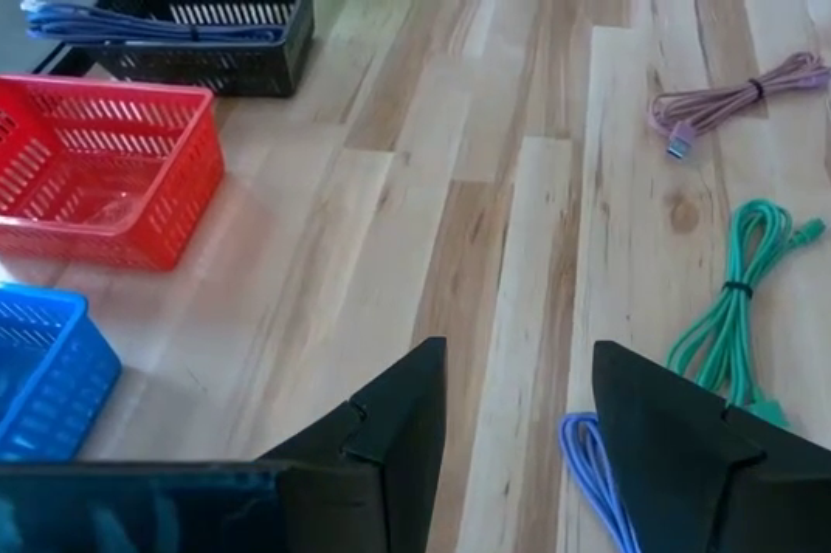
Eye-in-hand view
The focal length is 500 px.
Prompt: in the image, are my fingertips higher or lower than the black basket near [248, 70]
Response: lower

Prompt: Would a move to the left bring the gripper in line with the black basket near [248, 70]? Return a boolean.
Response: true

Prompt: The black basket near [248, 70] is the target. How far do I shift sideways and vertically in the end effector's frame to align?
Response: 17.6 cm to the left / 7.8 cm up

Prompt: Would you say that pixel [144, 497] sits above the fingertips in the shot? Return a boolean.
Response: false

